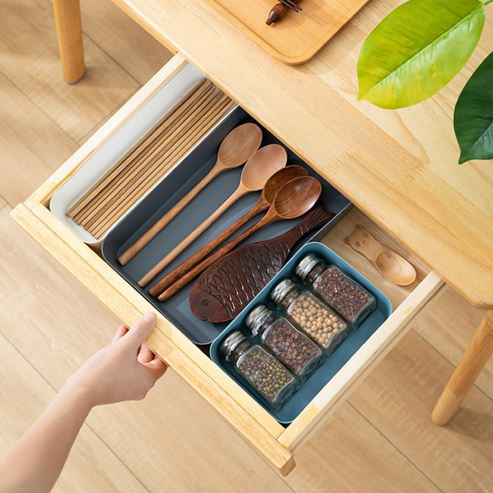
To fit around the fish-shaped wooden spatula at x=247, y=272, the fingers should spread 6 cm.
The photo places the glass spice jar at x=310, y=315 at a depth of 115 cm.
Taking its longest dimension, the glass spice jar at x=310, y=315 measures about 10 cm.
